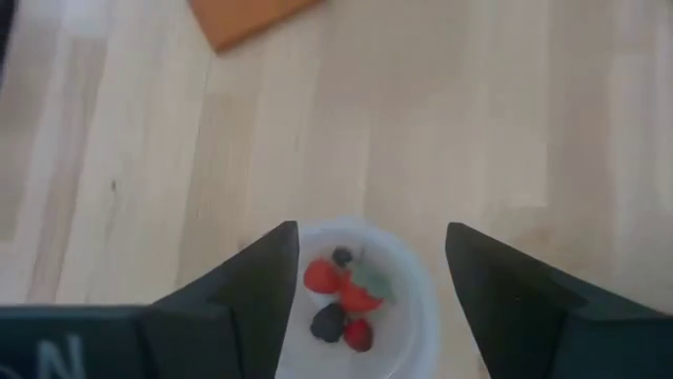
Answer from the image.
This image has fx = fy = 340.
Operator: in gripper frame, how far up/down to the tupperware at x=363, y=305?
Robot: Go 9.3 centimetres down.
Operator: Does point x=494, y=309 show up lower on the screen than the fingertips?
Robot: Yes.
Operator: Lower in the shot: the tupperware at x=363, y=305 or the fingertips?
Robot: In the shot, the tupperware at x=363, y=305 appears lower than the fingertips.
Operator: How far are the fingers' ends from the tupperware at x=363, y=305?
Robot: I estimate 12.6 centimetres.
